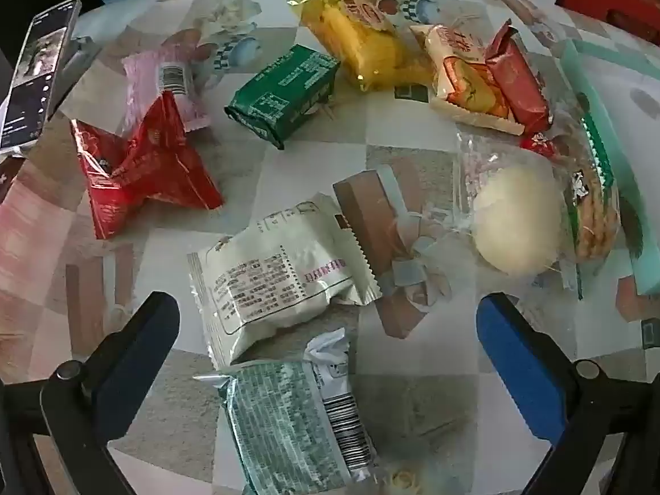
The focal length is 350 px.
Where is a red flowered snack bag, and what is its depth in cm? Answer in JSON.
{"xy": [155, 164], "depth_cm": 15.9}
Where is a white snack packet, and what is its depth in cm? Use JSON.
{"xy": [269, 277], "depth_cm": 15.4}
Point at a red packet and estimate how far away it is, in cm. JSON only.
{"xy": [506, 61], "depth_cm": 18.9}
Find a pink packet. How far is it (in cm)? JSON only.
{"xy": [158, 69], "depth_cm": 20.9}
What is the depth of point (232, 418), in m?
0.112
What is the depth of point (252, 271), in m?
0.155
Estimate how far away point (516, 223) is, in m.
0.142
